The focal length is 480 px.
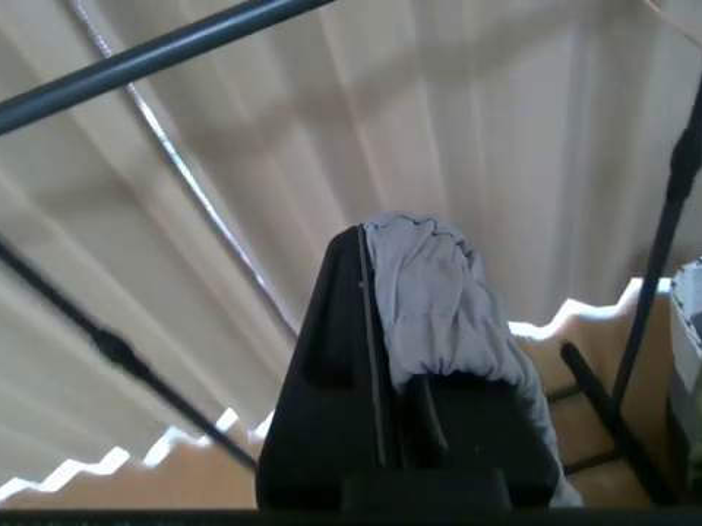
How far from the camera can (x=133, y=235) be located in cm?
80.7

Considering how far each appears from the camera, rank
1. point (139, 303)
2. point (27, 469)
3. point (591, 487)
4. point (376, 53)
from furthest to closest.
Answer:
point (27, 469), point (591, 487), point (139, 303), point (376, 53)

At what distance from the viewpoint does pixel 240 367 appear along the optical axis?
1146 millimetres

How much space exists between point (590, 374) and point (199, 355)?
0.93 m

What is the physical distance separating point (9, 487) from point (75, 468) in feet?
0.73

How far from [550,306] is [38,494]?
156.3cm

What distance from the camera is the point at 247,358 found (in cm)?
115.1

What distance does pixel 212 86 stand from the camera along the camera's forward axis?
2.158ft

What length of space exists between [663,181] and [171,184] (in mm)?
910

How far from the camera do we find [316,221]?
86.3 centimetres

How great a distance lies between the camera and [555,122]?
78.4 cm

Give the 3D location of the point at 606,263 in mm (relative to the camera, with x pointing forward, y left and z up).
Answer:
(1105, -582, -1)

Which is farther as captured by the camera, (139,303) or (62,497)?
(62,497)

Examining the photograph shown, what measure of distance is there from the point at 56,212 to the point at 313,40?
0.46 m

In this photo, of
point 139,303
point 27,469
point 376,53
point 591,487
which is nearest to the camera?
point 376,53

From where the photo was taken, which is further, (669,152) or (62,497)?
(62,497)

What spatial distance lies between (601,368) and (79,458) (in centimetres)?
143.3

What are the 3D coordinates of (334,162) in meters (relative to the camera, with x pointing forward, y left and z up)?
(0.758, 0.029, 0.160)

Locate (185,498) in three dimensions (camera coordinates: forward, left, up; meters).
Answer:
(1.274, 0.450, -0.638)

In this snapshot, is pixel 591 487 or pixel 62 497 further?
pixel 62 497

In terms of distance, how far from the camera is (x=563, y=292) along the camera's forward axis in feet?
3.81

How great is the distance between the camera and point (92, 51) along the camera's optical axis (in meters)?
0.56

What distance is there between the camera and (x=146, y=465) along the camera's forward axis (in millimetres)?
1370
